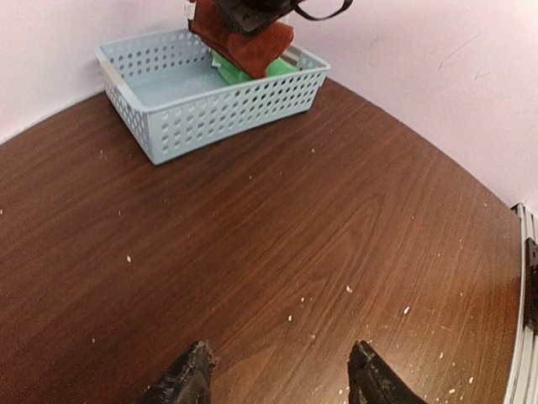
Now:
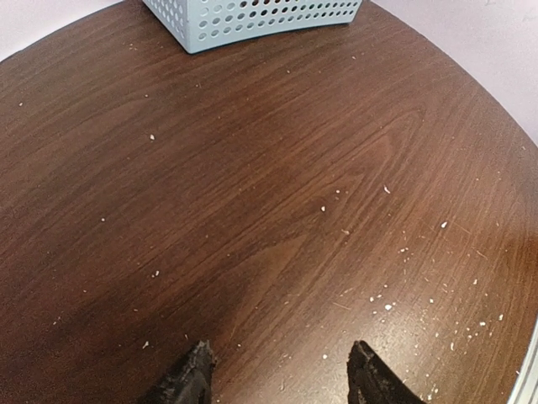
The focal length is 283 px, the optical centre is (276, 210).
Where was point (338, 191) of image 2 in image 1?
[303, 299]
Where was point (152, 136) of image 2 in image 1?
[129, 258]
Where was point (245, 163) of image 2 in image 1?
[216, 282]
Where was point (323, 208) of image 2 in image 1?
[289, 317]
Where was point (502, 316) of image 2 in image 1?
[472, 378]
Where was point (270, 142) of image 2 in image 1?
[237, 258]
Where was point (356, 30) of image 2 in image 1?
[315, 116]
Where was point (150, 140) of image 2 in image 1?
[127, 263]
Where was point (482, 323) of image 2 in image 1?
[451, 391]
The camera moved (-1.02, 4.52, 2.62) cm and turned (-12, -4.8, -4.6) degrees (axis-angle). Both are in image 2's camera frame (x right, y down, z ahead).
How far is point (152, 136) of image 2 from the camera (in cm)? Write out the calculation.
In image 1: (129, 258)
Lens distortion: too large to triangulate
Depth ≈ 21.5 cm
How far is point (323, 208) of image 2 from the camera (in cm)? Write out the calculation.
In image 1: (289, 317)
Lens distortion: too large to triangulate
Depth ≈ 21.7 cm
